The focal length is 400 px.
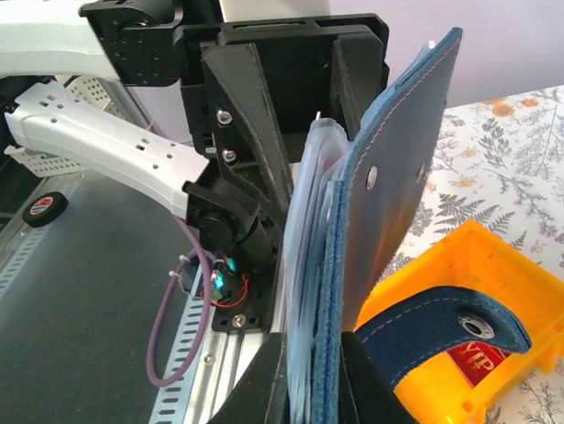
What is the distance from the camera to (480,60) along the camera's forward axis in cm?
58.7

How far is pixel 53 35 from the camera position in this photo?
30.5 centimetres

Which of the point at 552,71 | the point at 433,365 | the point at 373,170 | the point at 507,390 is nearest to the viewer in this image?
the point at 373,170

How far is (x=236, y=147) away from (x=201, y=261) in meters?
0.327

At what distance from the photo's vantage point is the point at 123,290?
553 mm

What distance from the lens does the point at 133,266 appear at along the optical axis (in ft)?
1.905

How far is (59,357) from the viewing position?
508 mm

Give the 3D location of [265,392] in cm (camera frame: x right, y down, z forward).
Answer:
(-0.3, 3.0, 6.5)

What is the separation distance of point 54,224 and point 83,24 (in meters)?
0.543

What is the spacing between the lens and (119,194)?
2.408 feet

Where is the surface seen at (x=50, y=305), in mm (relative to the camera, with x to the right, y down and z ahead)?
(-329, 133, 582)

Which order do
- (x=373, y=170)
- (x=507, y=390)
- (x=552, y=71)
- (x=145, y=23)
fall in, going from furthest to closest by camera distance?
(x=552, y=71) > (x=507, y=390) > (x=145, y=23) > (x=373, y=170)

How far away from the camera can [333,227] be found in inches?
2.94

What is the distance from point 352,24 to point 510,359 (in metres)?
0.244

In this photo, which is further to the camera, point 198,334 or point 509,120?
point 509,120

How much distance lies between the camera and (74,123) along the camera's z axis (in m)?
0.403

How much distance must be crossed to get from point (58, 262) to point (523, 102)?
0.756 meters

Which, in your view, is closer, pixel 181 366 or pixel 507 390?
pixel 507 390

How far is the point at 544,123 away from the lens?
0.513 metres

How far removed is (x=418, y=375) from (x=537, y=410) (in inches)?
3.77

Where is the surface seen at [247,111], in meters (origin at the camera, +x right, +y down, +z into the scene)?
(-0.013, -0.037, 0.148)

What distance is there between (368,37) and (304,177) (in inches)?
4.33

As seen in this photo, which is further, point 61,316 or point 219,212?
point 61,316
